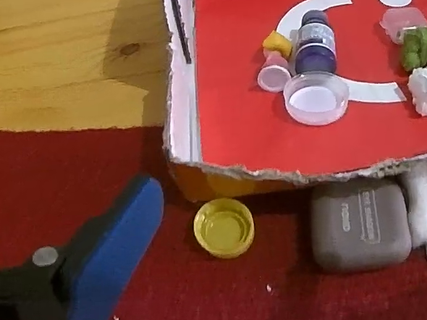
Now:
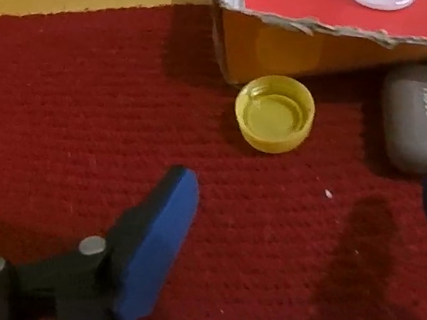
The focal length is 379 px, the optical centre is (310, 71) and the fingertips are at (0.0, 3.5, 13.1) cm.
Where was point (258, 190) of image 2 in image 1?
[216, 287]
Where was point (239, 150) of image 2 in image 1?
[200, 255]
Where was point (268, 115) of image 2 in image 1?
[220, 229]
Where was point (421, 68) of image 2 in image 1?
[341, 185]
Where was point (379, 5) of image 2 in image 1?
[313, 122]
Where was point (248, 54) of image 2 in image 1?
[200, 183]
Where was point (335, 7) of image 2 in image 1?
[276, 126]
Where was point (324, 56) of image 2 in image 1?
[258, 187]
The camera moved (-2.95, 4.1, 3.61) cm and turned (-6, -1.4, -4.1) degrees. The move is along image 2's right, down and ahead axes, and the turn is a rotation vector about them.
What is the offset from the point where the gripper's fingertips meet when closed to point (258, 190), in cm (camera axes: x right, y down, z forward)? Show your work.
Same point in image 1: (216, 287)
Lens distortion: too large to triangulate
Estimated depth ≈ 13.6 cm
Right of the camera ≈ -1.9 cm
Down from the camera ≈ 4.5 cm
From the fingertips = (right, down, depth) - fingertips = (-1.9, 4.5, 13.6) - (0.0, 3.5, 13.1) = (-1.9, 1.0, 0.5) cm
Between the fingers? maybe
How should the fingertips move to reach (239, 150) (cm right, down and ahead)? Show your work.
Same point in image 1: (200, 255)
Lens distortion: too large to triangulate
Estimated depth ≈ 14.6 cm
Right of the camera = (x - centre x) * depth / focal length = (239 - 310) * 14.6 / 379 = -2.7 cm
Down from the camera = (y - centre y) * depth / focal length = (150 - 71) * 14.6 / 379 = 3.0 cm
From the fingertips = (right, down, depth) - fingertips = (-2.7, 3.0, 14.6) - (0.0, 3.5, 13.1) = (-2.7, -0.5, 1.5) cm
Between the fingers? no
